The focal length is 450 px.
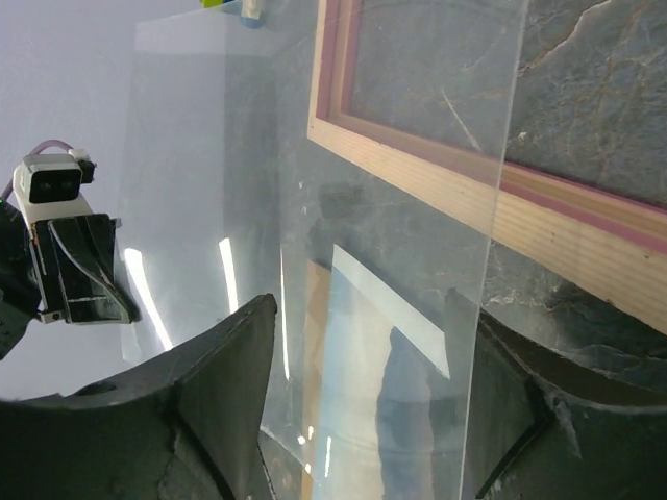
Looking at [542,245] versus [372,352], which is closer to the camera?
[542,245]

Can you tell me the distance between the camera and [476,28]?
167 mm

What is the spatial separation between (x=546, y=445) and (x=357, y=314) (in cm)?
20.3

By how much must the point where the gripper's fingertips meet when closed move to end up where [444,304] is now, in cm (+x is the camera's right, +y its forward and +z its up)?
(3.9, 4.0, -0.6)

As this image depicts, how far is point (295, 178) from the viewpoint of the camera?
0.40m

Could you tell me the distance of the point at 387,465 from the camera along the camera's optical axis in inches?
9.16

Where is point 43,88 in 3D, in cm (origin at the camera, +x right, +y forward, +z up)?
(-48.0, 77.7, 26.9)

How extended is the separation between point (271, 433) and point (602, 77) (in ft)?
1.55

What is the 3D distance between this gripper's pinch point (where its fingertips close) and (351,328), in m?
0.13

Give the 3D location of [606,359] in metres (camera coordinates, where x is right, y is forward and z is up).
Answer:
(0.075, 0.119, -0.030)

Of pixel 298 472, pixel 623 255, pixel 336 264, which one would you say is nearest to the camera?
pixel 623 255

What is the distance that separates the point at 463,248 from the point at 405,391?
7.9 centimetres

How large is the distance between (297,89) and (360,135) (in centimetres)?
18.8

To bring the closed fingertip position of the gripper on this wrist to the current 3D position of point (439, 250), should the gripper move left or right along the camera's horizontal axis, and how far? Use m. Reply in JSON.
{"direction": "right", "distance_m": 0.037}

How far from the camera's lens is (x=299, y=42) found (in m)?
0.38

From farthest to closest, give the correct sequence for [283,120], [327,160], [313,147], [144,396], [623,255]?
1. [283,120]
2. [313,147]
3. [327,160]
4. [623,255]
5. [144,396]

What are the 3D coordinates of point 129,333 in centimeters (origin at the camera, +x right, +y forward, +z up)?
(-18.2, 41.5, -7.5)

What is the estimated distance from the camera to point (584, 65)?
0.404 ft

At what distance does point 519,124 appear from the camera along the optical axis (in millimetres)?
147

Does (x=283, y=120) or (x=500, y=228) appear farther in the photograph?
(x=283, y=120)

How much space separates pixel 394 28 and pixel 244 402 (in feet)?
0.65

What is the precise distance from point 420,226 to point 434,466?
0.10 meters

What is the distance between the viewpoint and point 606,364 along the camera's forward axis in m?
0.12

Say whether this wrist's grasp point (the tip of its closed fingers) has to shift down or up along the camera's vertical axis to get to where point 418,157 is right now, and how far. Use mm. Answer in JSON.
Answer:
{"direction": "up", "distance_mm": 52}

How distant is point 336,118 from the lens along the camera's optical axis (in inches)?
10.88

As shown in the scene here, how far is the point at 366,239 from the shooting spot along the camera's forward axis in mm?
263
